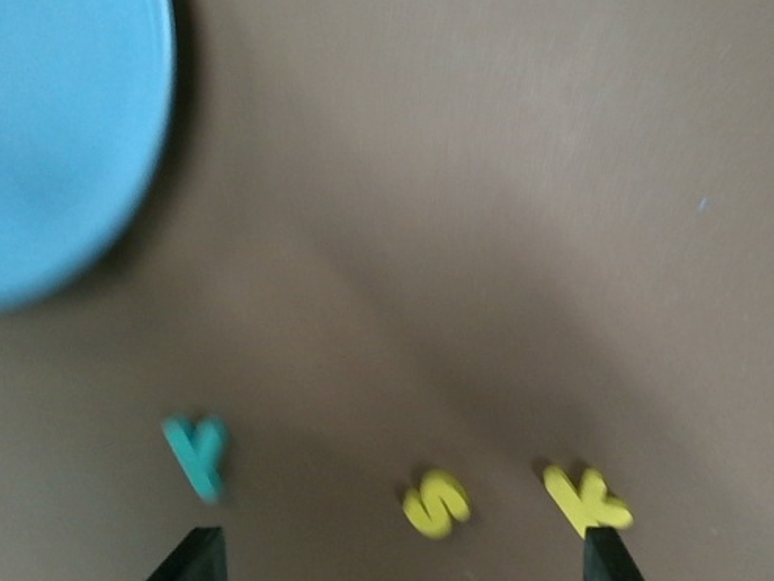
* **L/R of the blue plate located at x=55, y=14 w.r.t. gripper:** left
* **the blue plate along-axis offset from the gripper tips (millimeters):** 75
